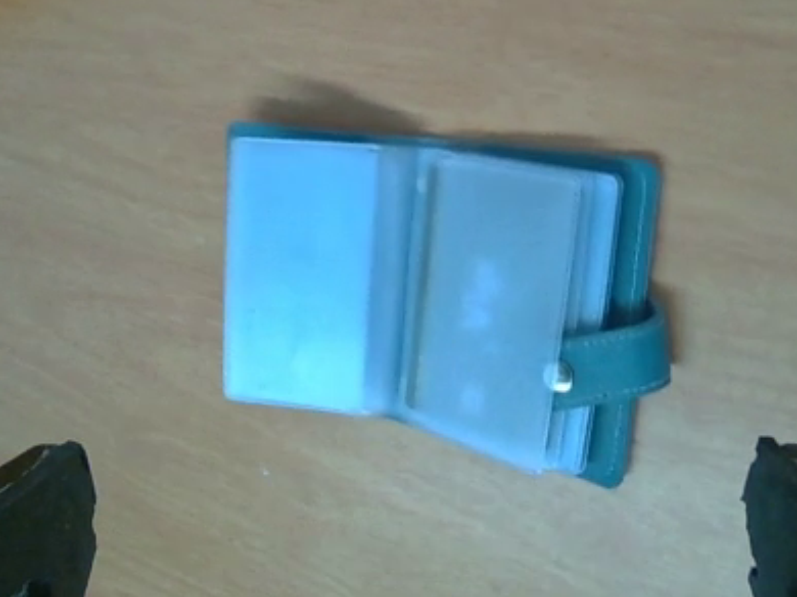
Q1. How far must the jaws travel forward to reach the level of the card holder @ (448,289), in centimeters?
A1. About 15.4 centimeters.

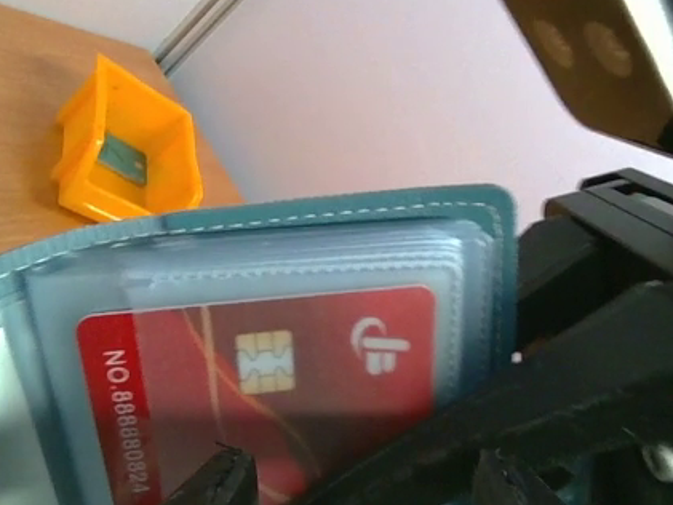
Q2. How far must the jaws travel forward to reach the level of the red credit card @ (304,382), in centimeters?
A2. About 1.1 centimeters.

